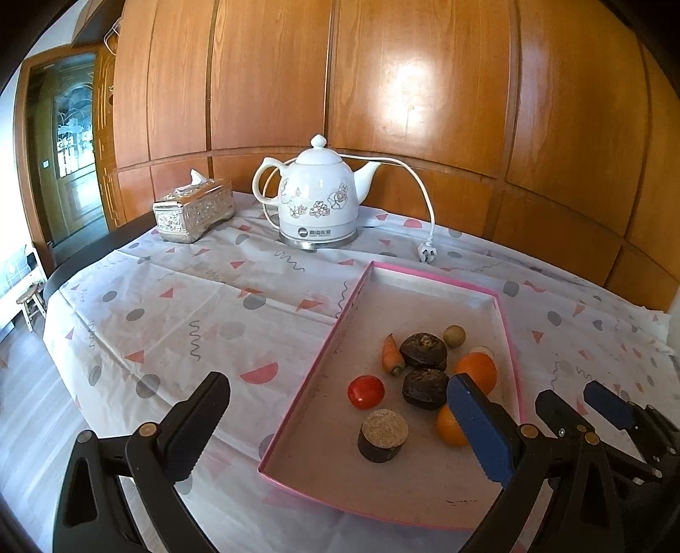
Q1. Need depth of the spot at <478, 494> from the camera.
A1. Approximately 0.13 meters.

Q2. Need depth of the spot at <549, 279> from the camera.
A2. Approximately 0.41 meters.

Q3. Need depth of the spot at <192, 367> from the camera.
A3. Approximately 0.23 meters.

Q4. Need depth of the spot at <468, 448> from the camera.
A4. Approximately 0.17 meters.

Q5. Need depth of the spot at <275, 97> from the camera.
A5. Approximately 0.47 meters.

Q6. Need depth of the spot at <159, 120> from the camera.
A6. Approximately 0.59 meters.

